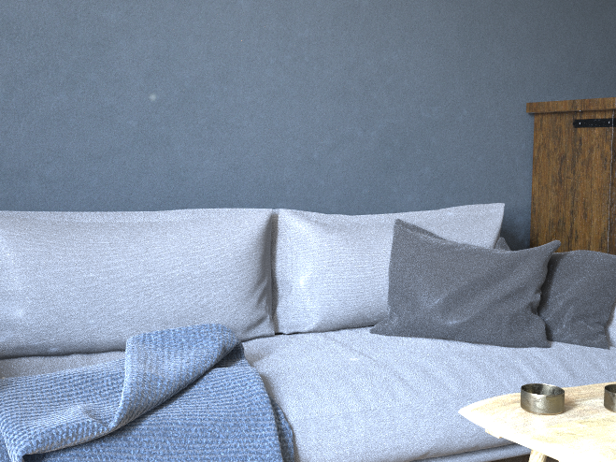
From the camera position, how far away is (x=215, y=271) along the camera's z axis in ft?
7.61

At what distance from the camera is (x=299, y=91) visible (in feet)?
9.21

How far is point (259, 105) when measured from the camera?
2.74 m

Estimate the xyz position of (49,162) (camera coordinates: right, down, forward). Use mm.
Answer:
(-771, -205, 2466)

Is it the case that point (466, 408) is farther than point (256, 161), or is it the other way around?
point (256, 161)

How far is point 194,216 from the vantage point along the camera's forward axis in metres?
2.39

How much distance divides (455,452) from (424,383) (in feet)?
0.58

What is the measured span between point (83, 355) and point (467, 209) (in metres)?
1.39

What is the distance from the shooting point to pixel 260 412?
1826 millimetres

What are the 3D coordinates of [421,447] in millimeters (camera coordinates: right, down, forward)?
(266, 509, 1969)

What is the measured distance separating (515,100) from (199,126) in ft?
4.25

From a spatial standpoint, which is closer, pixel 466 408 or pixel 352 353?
pixel 466 408

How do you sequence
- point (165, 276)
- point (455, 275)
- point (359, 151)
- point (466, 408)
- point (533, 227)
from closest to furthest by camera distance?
point (466, 408) → point (165, 276) → point (455, 275) → point (359, 151) → point (533, 227)

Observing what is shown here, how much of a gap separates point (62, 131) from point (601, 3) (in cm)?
223

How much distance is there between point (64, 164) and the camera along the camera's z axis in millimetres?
2487

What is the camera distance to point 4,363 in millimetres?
2090

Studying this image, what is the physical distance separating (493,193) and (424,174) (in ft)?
1.07

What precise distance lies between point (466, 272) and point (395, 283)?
212mm

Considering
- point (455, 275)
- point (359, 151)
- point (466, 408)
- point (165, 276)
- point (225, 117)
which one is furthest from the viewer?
point (359, 151)

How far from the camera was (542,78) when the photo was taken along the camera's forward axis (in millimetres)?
3263

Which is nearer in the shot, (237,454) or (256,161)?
(237,454)

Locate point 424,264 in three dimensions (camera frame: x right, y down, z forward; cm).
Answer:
(35, 10, 245)

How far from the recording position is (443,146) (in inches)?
121
